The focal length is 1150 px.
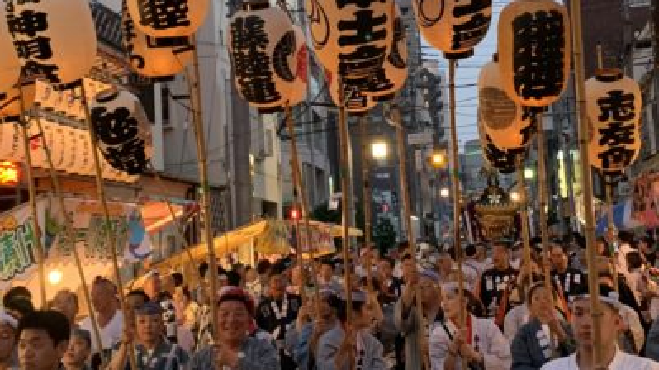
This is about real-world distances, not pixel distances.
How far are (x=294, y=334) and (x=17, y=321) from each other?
4304mm

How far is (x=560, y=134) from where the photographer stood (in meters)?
73.6

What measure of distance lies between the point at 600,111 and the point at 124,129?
6160 millimetres

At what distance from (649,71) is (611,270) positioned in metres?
34.7

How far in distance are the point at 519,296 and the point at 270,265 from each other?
884 centimetres

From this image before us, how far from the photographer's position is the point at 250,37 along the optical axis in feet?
39.4

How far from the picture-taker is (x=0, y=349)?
23.8ft

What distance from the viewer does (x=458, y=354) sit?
968cm

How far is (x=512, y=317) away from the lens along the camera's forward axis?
1234 cm

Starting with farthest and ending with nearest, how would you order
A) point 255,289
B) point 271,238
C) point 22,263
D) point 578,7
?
1. point 271,238
2. point 255,289
3. point 22,263
4. point 578,7

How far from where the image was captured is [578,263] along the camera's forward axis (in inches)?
863

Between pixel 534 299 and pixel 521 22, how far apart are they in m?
3.34

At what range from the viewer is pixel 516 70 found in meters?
11.7

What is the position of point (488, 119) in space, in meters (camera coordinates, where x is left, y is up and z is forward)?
(-2.18, 0.89, 15.69)

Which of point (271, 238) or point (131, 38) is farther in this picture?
point (271, 238)

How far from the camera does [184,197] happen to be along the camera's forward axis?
118ft

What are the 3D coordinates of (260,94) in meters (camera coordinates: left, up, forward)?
(0.72, 0.94, 12.03)

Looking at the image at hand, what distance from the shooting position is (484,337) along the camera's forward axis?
1062cm

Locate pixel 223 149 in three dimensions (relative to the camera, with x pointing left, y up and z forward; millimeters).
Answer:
(3877, 1322, 42533)

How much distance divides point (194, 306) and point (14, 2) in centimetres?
612

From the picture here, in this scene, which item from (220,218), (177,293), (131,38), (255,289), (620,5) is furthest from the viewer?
(620,5)

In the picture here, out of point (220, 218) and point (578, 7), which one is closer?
point (578, 7)

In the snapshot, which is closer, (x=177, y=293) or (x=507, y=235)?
(x=177, y=293)
